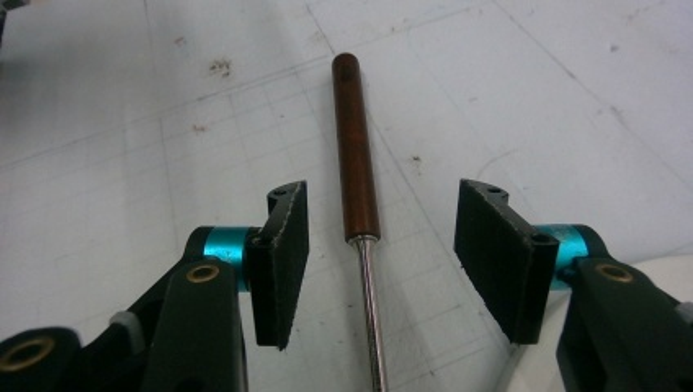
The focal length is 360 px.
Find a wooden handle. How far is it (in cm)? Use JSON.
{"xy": [360, 208], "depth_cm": 16.9}
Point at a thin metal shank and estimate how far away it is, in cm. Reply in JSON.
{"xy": [362, 242], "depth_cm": 16.4}
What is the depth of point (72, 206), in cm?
20.6
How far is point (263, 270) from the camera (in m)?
0.07
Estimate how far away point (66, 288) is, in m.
0.18
